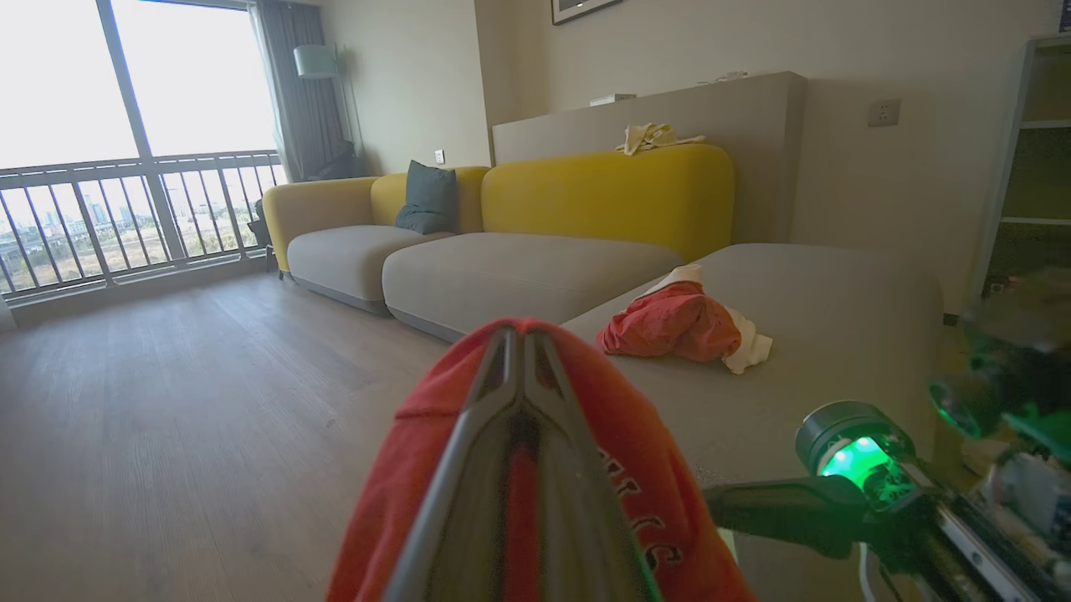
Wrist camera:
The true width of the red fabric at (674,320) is 3.7 inches.
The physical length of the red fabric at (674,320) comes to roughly 6.2 inches.
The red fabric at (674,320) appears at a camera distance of 20.7 inches.
